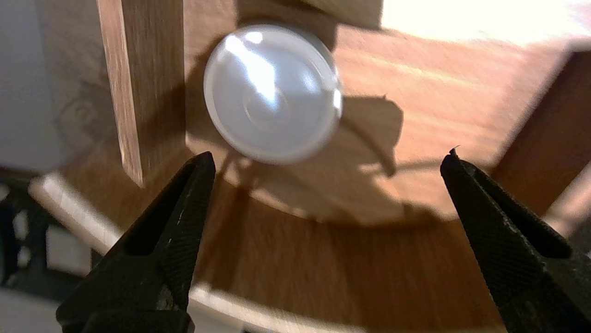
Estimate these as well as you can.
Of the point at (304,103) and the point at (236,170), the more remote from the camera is the point at (236,170).
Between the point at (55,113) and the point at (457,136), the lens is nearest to the point at (457,136).
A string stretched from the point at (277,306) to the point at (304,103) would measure 5.5 in.
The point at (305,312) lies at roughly 8.1 in from the camera.
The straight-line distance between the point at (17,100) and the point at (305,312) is 12.6 in.
